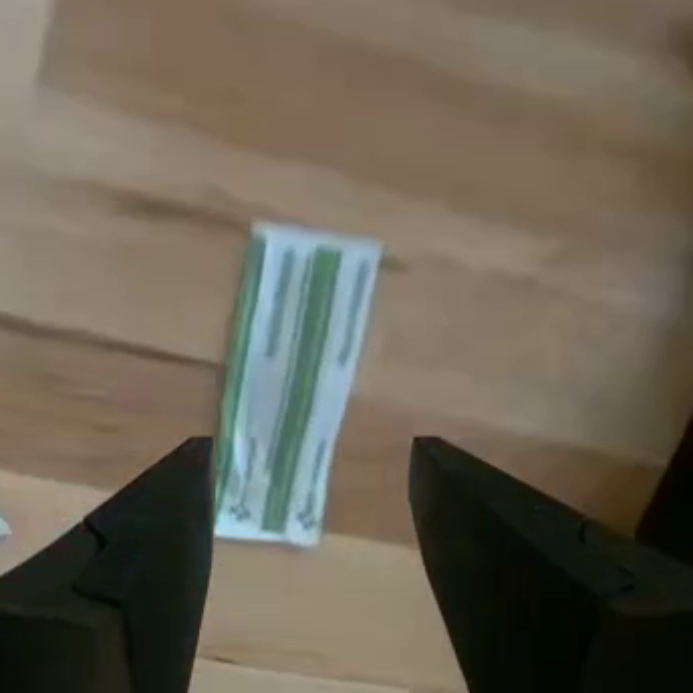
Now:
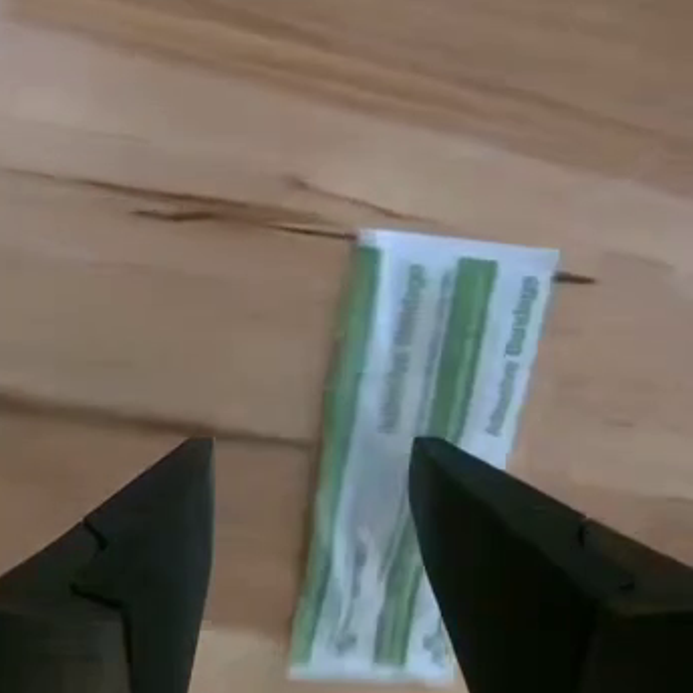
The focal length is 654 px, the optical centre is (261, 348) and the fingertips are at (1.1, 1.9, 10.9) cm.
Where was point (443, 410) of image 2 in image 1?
[307, 346]
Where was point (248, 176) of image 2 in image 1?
[181, 186]
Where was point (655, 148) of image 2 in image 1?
[444, 183]
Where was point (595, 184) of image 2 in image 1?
[405, 203]
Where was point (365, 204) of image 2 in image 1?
[255, 207]
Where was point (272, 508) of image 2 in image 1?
[191, 408]
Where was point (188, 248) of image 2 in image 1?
[141, 231]
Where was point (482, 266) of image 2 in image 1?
[332, 251]
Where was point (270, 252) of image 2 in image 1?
[193, 236]
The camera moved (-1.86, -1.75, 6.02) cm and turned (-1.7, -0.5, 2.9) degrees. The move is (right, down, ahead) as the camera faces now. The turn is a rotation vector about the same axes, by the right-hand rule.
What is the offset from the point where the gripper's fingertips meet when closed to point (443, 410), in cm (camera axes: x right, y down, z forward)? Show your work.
Match in image 1: (307, 346)
Lens distortion: small
With the camera's turn undone = (307, 346) rotated by (1.7, 0.5, -2.9) degrees = (312, 324)
Parallax in x = 312 - 443 = -131 px
Pixels from centre = 312 - 261 = 51 px
Depth = (focal length · move right - pixels from centre · move ahead) / parallax = (654 · (-1.86) - 51 · 6.02) / (-131) = (-1216.44 - 307.02) / (-131) = -1523.46 / (-131) = 11.6 cm
Right of the camera = (x - centre x) · depth / focal length = (443 - 261) · 11.6 / 654 = 3.2 cm
Down from the camera = (y - centre y) · depth / focal length = (410 - 348) · 11.6 / 654 = 1.1 cm
From the fingertips = (right, down, depth) - fingertips = (3.2, 1.1, 11.6) - (1.1, 1.9, 10.9) = (2.1, -0.8, 0.7) cm
Between the fingers? maybe
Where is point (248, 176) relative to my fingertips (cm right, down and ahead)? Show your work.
Match in image 1: (181, 186)
Lens distortion: small
With the camera's turn undone = (181, 186) rotated by (1.7, 0.5, -2.9) degrees = (178, 170)
Parallax in x = 178 - 248 = -70 px
Pixels from centre = 178 - 261 = -83 px
Depth = (focal length · move right - pixels from centre · move ahead) / parallax = (654 · (-1.86) - (-83) · 6.02) / (-70) = (-1216.44 - (-499.66)) / (-70) = -716.78 / (-70) = 10.2 cm
Right of the camera = (x - centre x) · depth / focal length = (248 - 261) · 10.2 / 654 = -0.2 cm
Down from the camera = (y - centre y) · depth / focal length = (176 - 348) · 10.2 / 654 = -2.7 cm
From the fingertips = (right, down, depth) - fingertips = (-0.2, -2.7, 10.2) - (1.1, 1.9, 10.9) = (-1.3, -4.6, -0.7) cm
Between the fingers? no
